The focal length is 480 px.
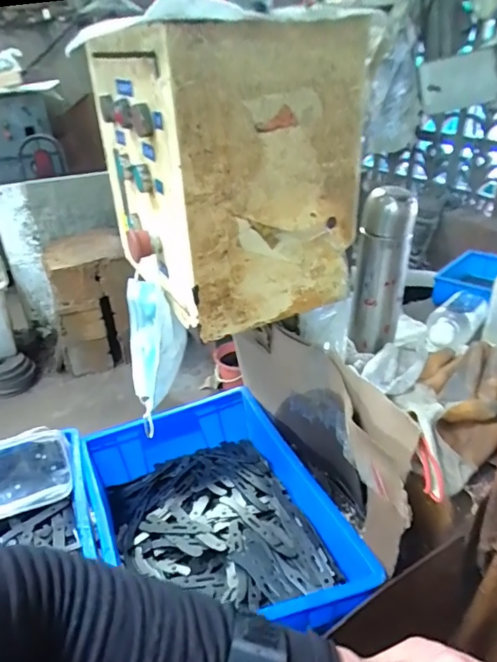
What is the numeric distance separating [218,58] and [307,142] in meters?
0.12

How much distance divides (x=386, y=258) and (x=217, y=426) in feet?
1.41

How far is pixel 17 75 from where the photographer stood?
234.2 cm

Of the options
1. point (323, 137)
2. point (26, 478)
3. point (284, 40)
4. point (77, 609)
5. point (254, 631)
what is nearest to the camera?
point (77, 609)

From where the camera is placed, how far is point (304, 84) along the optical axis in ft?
1.44

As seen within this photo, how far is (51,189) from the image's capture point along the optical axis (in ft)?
7.75

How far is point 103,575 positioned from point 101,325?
6.375ft

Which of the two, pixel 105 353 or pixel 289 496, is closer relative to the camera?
pixel 289 496

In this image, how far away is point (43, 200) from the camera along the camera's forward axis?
8.007ft

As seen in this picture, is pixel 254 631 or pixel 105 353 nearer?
pixel 254 631

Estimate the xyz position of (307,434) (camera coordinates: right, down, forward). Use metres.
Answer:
(0.093, 0.164, 0.764)

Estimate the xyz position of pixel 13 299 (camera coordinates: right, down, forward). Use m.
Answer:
(-1.170, -0.158, 2.406)

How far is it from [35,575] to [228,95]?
1.263 ft

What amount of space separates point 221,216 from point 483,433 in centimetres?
36.5

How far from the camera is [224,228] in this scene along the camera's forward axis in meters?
0.47

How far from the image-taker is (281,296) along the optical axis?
53.7cm

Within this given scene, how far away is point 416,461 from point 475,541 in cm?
10.6

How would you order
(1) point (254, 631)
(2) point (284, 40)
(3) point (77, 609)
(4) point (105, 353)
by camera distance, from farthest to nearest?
(4) point (105, 353), (2) point (284, 40), (1) point (254, 631), (3) point (77, 609)

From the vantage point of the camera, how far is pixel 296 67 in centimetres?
42.9

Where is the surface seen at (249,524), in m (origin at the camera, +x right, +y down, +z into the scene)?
(0.001, 0.280, 0.700)

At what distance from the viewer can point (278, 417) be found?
796 mm

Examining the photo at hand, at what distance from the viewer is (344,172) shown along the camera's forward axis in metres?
0.51
